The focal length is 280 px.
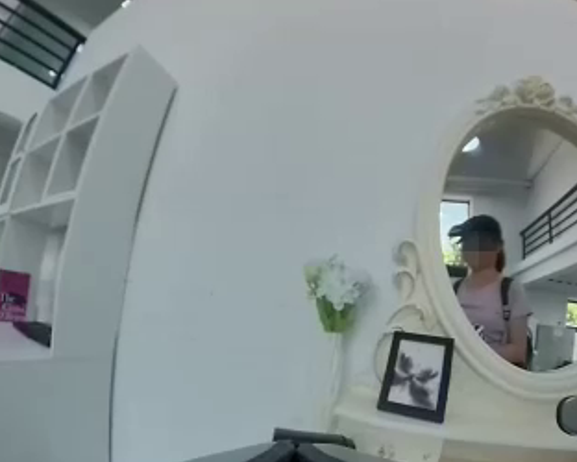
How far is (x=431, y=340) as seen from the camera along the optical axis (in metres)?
0.440

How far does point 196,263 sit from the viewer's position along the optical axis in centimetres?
82.0

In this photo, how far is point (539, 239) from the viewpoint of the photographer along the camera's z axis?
1.595ft

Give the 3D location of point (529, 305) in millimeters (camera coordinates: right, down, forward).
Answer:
(490, 122, 447)

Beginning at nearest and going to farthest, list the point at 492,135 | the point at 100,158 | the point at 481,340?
the point at 481,340 < the point at 492,135 < the point at 100,158

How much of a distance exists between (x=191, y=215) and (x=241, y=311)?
1.247 ft

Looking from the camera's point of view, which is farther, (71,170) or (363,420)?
(71,170)

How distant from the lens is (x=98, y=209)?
2.874ft

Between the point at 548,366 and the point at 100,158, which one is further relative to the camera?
the point at 100,158

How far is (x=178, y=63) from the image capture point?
52.37 inches

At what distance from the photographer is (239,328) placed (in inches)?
26.94

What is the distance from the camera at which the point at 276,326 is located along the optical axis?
0.644m

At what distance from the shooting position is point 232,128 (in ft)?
3.134

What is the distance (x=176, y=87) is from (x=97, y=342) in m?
1.126

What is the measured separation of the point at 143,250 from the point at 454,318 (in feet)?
3.216

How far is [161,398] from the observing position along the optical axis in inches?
28.19

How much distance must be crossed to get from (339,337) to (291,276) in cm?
21.3

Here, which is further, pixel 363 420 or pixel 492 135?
pixel 492 135

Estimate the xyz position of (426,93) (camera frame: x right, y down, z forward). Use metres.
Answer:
(0.352, -0.377, 0.695)

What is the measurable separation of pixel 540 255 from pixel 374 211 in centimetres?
37.8

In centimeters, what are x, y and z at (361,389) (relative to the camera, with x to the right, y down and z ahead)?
(14.6, 30.3, 47.3)

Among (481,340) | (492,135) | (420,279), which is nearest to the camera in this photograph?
(481,340)

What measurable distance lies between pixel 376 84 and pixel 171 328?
937 millimetres
